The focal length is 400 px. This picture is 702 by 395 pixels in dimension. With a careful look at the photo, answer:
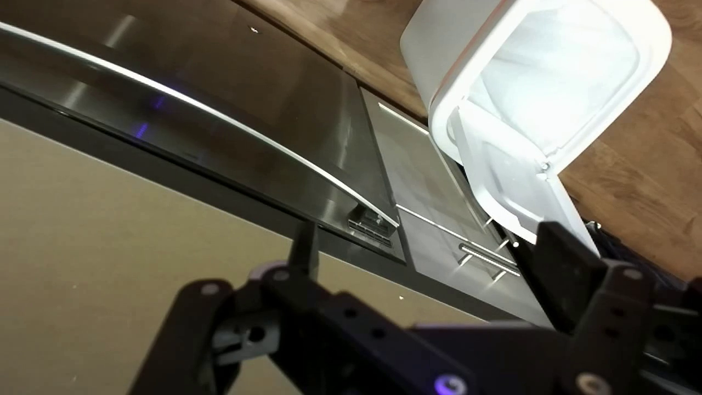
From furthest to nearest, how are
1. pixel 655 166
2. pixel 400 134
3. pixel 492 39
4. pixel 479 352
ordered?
pixel 655 166
pixel 400 134
pixel 492 39
pixel 479 352

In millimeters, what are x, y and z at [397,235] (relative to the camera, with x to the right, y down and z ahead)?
(63, 52, 580)

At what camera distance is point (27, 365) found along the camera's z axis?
1.542 feet

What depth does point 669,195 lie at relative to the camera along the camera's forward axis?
1.66 metres

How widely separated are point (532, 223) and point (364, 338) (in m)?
0.59

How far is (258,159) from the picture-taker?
495 mm

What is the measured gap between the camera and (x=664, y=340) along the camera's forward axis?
0.375 feet

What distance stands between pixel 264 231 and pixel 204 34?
1.812 ft

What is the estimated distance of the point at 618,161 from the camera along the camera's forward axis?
5.064ft

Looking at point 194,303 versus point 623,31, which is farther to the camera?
point 623,31

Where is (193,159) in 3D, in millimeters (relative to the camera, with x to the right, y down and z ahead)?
(-167, -42, 419)

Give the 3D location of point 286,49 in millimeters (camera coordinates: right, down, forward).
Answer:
(-171, -385, 1032)

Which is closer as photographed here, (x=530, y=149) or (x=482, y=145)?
(x=482, y=145)

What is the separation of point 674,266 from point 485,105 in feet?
5.62

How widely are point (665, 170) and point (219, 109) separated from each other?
1.80m

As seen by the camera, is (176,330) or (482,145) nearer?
(176,330)

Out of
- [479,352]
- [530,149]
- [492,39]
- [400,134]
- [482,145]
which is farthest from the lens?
[400,134]

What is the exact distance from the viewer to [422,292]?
488mm

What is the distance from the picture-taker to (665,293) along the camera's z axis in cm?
11.6

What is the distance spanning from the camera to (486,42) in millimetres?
660

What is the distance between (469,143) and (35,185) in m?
0.56

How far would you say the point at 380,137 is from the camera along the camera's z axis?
89.3 centimetres

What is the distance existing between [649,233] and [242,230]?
77.46 inches
